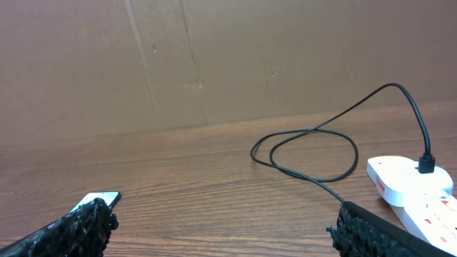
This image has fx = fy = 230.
Suppose a toy car drives from the white adapter near (416, 193) straight to the photo's left side. Does it have to cross the middle of the photo?

yes

If you stood facing the lens, would the phone near (111, 196) be on your right compared to the white adapter near (416, 193)?

yes

